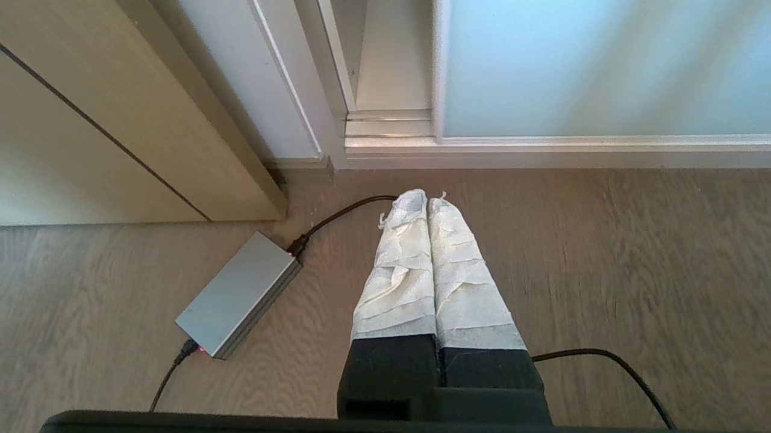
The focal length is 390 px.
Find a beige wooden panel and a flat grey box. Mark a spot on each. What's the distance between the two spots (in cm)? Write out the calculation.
Beige wooden panel: at (108, 120), depth ≈ 49.1 cm
Flat grey box: at (237, 294), depth ≈ 67.7 cm
Gap in the image plane ≈ 27.1 cm
Depth gap = 67.7 − 49.1 = 18.6 cm
Straight-line distance = √(gap in the image plane² + depth gap²) = √(27.1² + 18.6²) = 32.9 cm
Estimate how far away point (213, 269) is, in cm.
76.6
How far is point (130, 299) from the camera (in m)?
0.756
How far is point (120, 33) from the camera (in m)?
0.372
